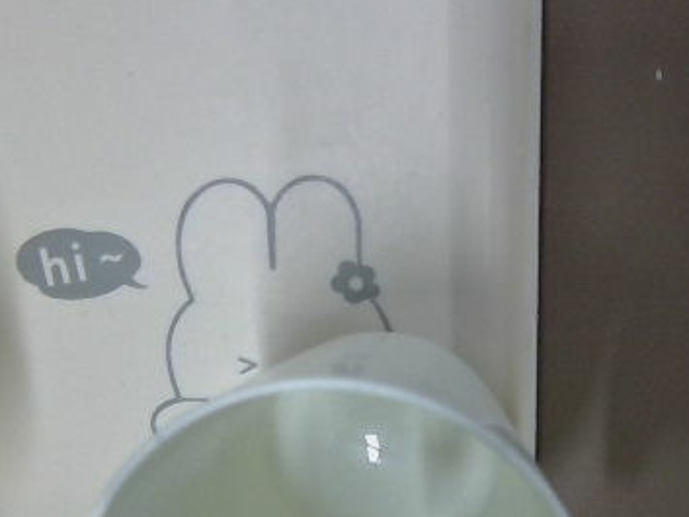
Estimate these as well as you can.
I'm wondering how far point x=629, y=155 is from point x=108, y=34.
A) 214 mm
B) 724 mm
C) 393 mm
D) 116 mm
D)
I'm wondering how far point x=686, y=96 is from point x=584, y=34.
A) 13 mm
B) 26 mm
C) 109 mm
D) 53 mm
B)
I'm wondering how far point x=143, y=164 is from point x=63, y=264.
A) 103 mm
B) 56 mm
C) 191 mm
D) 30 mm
D)
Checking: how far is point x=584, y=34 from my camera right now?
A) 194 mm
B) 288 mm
A)
